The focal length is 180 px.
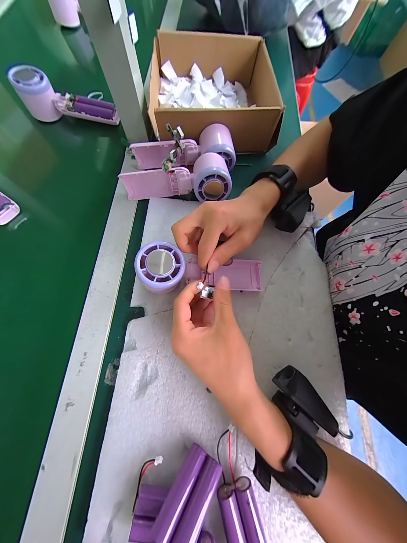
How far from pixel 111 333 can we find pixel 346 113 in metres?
0.43

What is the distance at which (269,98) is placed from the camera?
43.0 centimetres

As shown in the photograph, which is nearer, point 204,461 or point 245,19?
point 204,461

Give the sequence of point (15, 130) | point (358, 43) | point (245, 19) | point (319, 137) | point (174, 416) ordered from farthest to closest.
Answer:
point (358, 43), point (15, 130), point (245, 19), point (319, 137), point (174, 416)

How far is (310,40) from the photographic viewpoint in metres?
0.78

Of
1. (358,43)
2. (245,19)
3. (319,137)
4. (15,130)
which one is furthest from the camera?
(358,43)

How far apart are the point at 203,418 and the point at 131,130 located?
448 millimetres

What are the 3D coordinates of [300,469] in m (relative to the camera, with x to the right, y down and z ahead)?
(0.078, 0.159, 0.142)

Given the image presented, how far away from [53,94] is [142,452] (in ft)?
1.86

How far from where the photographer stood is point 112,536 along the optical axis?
172 millimetres

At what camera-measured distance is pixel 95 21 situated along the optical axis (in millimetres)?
195

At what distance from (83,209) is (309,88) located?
4.472 feet

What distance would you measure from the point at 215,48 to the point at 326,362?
0.59 m

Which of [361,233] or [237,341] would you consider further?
[361,233]

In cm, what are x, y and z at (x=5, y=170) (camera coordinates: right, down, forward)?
(-58.0, -29.7, 51.9)

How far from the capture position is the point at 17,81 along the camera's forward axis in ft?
0.96

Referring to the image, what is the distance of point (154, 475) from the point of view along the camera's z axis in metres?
0.19

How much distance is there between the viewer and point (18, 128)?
50.2 centimetres

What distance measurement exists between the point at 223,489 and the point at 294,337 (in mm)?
177

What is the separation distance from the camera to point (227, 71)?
40.3 cm

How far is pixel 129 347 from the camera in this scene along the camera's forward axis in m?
0.22

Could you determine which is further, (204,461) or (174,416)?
(174,416)

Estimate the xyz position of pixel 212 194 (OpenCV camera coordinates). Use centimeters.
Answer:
(1.6, -13.0, 29.7)
